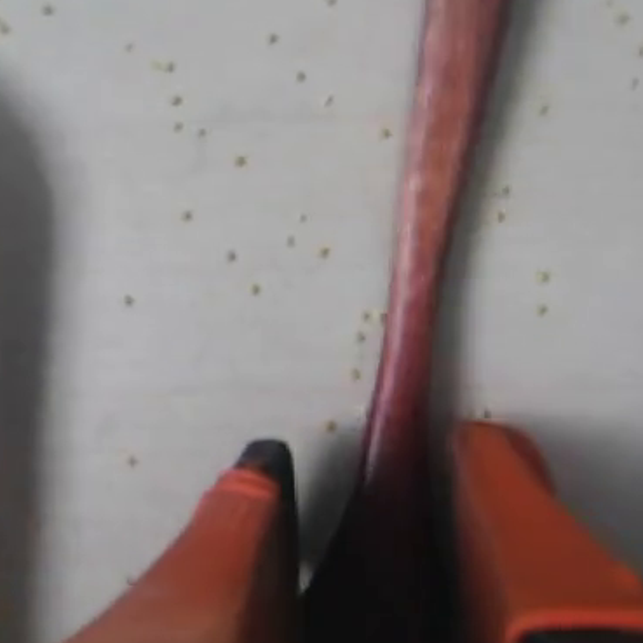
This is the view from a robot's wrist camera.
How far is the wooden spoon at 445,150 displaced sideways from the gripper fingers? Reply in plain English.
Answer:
The left/right gap between the gripper fingers and the wooden spoon at 445,150 measures 1.0 cm right.
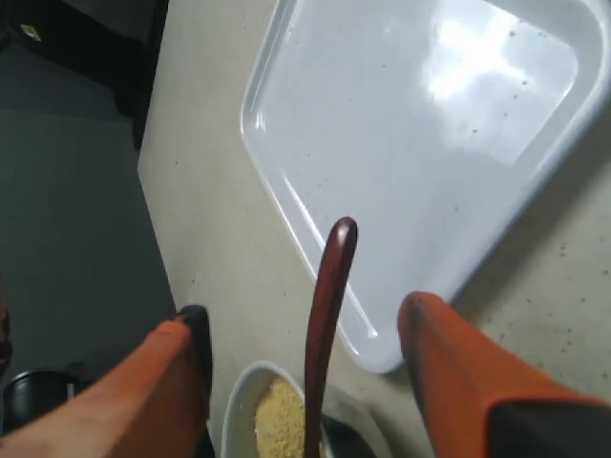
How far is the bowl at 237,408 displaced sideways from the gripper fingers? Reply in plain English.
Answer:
The left/right gap between the gripper fingers and the bowl at 237,408 measures 3.9 cm left.
